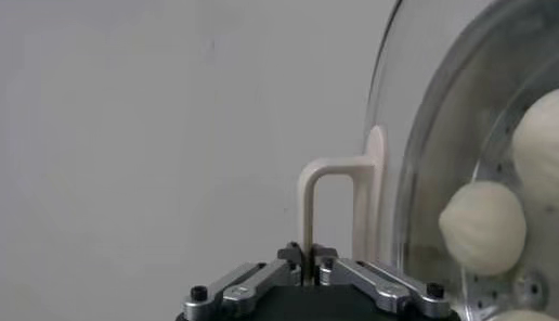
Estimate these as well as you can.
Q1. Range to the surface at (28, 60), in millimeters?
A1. 535

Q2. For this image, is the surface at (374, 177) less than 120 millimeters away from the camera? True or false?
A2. False

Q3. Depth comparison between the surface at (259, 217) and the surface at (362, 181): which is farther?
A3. surface at (259, 217)

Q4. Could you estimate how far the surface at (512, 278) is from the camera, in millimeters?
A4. 274

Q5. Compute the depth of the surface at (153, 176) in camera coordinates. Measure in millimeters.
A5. 539

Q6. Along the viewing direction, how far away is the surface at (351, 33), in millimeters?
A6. 524

